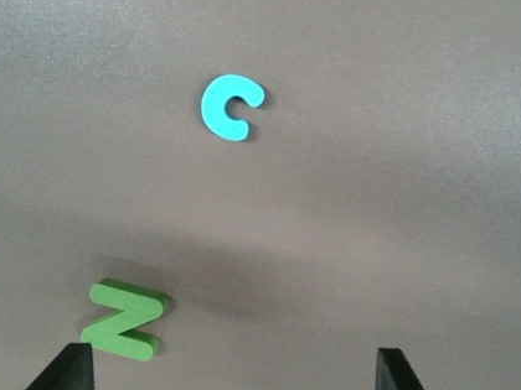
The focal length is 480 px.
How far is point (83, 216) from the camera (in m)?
0.20
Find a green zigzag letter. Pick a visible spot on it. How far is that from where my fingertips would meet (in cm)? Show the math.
Where the fingertips would meet: pixel (235, 370), depth ~ 16.4 cm
Green zigzag letter: pixel (114, 334), depth ~ 20.3 cm
Forward = object depth - fingertip depth = 20.3 - 16.4 = 3.9 cm
Right of the fingertips ~ -5.4 cm
Down from the fingertips ~ 0.0 cm
Distance = sqrt(forward**2 + right**2 + down**2) = sqrt(3.9**2 + (-5.4)**2 + 0.0**2) = 6.7 cm
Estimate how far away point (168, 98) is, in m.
0.19
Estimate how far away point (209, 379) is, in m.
0.21
